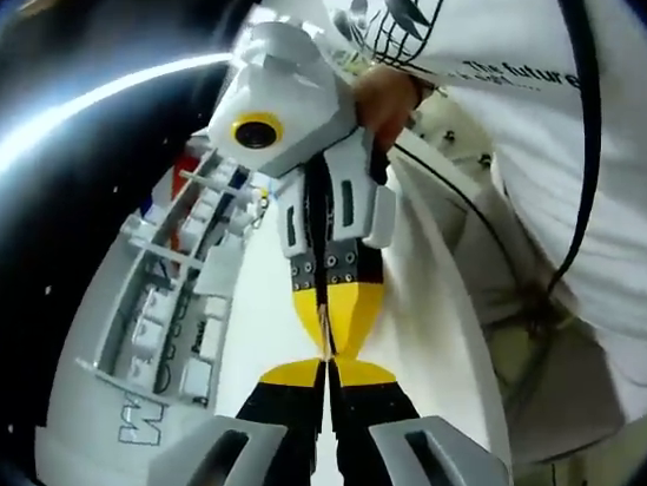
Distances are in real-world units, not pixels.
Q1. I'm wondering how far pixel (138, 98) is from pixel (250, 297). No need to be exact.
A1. 11 ft

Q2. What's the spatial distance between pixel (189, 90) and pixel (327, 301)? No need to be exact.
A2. 16 ft

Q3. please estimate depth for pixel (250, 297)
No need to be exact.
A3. 3 ft

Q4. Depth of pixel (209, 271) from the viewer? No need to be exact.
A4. 5 ft

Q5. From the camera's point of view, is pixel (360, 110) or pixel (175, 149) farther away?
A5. pixel (175, 149)

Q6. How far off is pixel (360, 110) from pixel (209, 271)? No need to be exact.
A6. 5 ft

